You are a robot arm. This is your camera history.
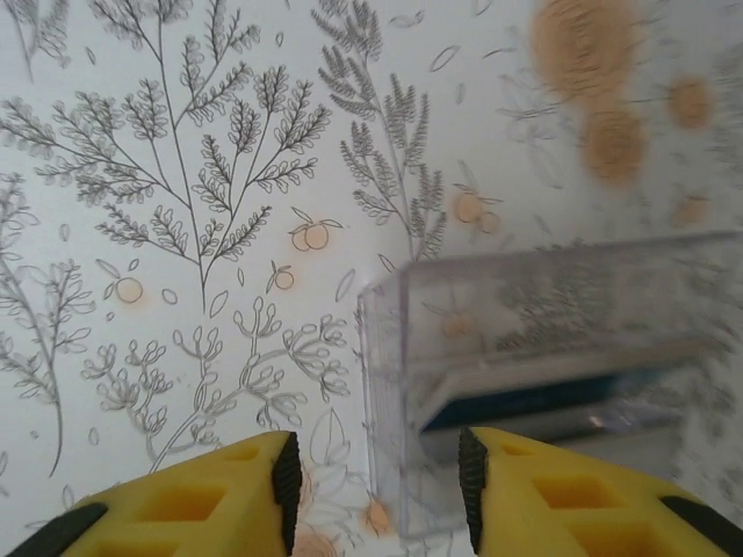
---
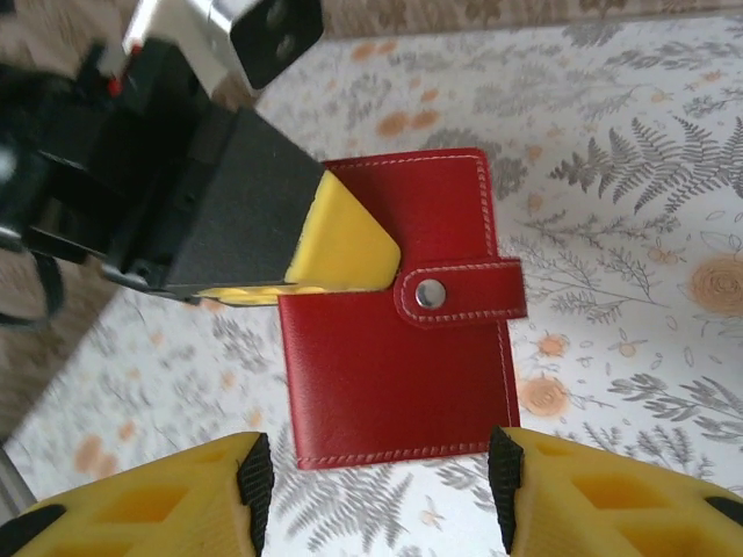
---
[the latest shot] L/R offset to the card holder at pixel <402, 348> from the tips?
Roughly 0.8 cm to the right.

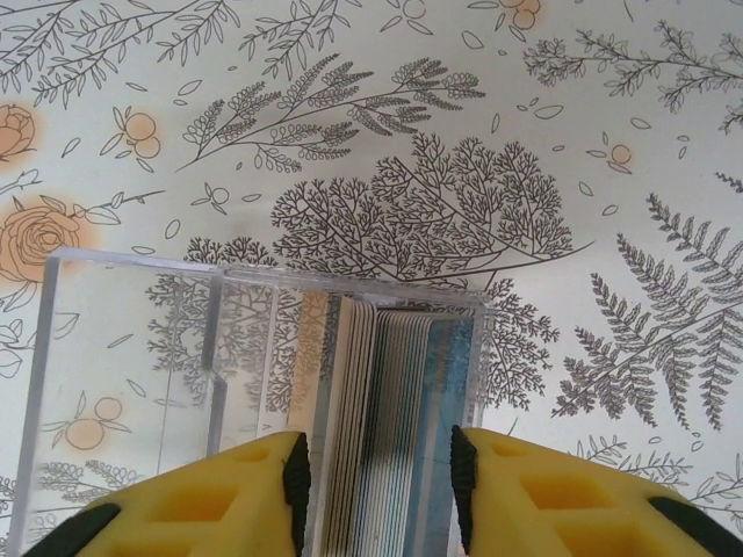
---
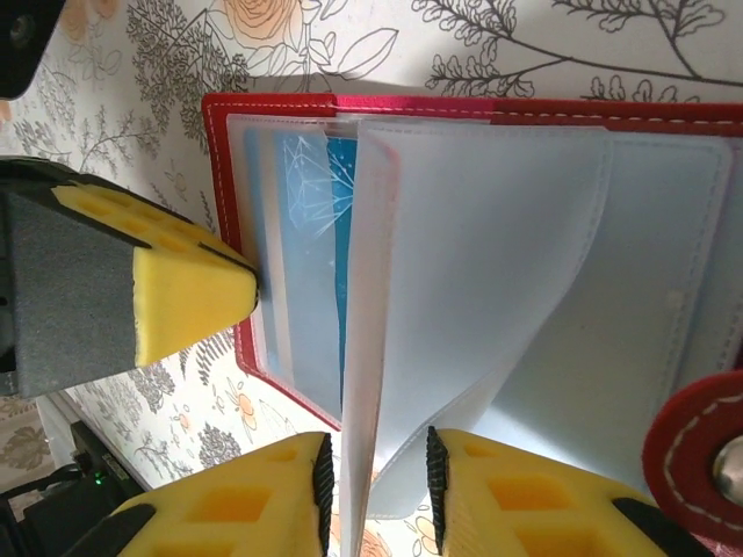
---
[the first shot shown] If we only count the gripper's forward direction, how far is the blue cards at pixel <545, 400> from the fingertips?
Looks like 3.6 cm.

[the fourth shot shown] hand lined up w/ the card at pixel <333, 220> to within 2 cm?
no

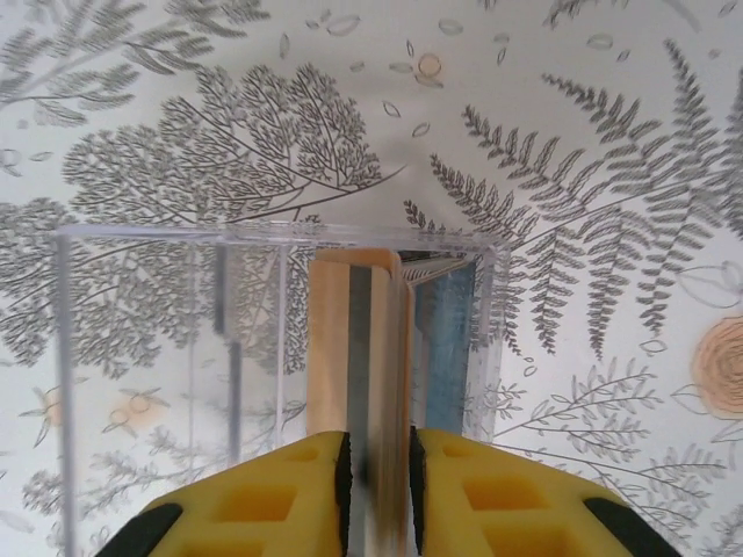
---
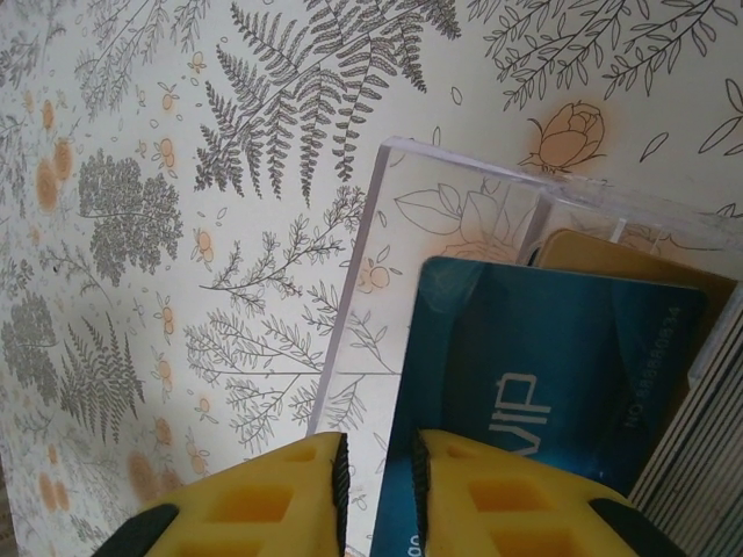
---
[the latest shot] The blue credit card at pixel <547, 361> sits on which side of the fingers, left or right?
I'm going with right.

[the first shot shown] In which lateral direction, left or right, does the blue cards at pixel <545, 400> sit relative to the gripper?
Looks like right.

